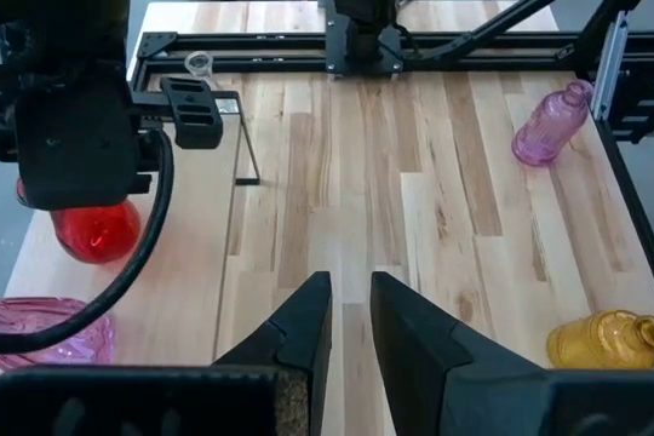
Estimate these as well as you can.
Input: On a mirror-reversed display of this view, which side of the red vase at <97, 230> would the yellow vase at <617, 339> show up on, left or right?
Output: left
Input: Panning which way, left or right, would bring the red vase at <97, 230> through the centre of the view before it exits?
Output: left
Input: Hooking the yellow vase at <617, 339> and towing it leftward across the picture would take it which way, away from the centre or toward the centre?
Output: toward the centre
